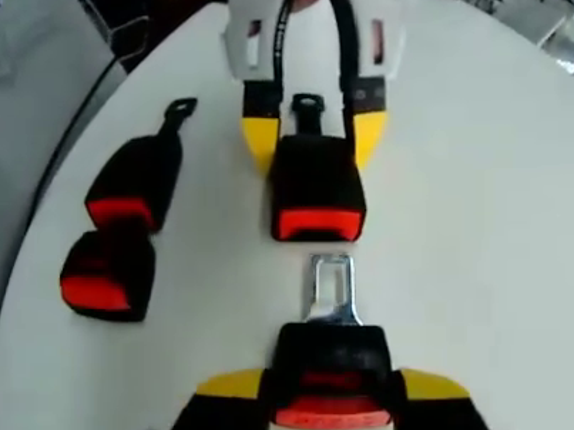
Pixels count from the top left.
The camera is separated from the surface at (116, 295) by 5.0 in.
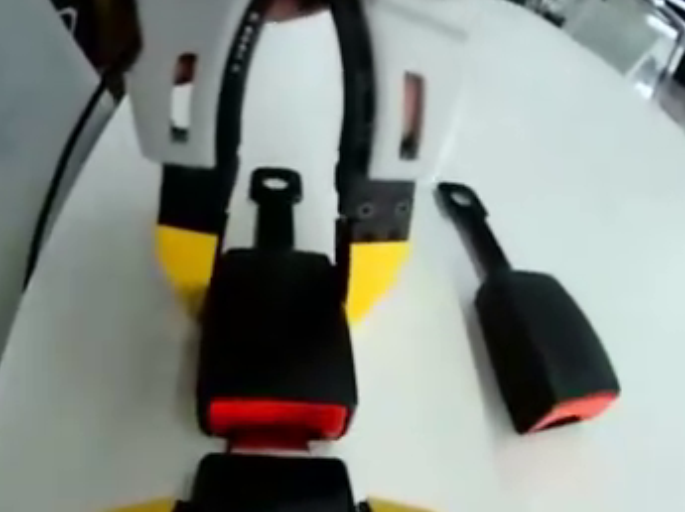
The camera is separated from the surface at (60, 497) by 4.0 in.
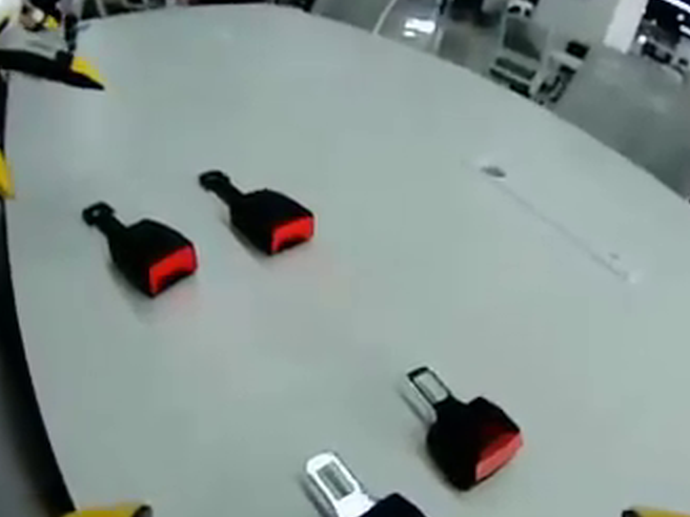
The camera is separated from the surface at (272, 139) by 22.6 in.
